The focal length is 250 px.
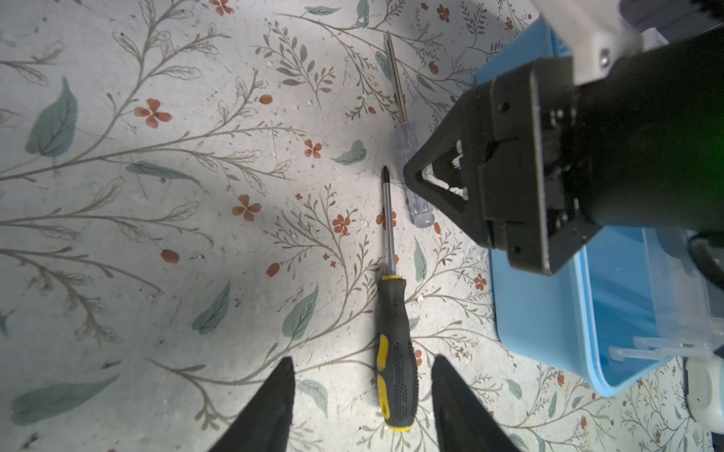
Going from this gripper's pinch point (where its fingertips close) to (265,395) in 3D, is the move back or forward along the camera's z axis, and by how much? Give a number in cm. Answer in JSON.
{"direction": "back", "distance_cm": 2.0}

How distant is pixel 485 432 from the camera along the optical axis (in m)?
0.062

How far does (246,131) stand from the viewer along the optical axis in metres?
0.149

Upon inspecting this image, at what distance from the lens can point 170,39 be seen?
13.7 centimetres

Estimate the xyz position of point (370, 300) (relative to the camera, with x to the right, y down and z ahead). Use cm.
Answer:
(0.5, 4.7, 17.3)

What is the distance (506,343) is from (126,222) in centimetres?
26.9

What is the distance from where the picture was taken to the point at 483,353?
213 mm

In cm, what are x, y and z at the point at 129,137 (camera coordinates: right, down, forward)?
(-11.5, -4.1, 12.5)

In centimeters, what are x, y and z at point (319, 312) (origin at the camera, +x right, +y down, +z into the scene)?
(-2.6, 5.0, 15.7)

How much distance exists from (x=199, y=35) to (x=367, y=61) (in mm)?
110

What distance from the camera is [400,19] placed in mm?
215

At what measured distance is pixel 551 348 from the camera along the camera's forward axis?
179 millimetres

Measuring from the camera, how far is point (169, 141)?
0.433 feet

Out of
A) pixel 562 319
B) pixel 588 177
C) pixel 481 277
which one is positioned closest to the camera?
pixel 588 177

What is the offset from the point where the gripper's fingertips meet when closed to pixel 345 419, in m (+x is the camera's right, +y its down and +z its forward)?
(-0.010, 0.060, 0.062)

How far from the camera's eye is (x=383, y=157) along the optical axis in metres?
0.191

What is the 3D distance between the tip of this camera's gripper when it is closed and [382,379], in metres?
0.069

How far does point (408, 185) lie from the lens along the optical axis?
175 mm

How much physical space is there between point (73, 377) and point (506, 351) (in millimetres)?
280

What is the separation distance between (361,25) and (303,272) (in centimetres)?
17.9

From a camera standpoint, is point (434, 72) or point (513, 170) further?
point (434, 72)

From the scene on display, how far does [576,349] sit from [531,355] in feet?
0.127

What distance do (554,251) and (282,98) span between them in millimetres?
163

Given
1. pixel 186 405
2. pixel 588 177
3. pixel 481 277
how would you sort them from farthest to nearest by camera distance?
1. pixel 481 277
2. pixel 186 405
3. pixel 588 177

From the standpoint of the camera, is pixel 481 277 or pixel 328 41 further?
pixel 481 277

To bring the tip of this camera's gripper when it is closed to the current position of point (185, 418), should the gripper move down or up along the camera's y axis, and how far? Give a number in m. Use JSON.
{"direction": "down", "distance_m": 0.035}

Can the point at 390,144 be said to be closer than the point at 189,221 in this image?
No
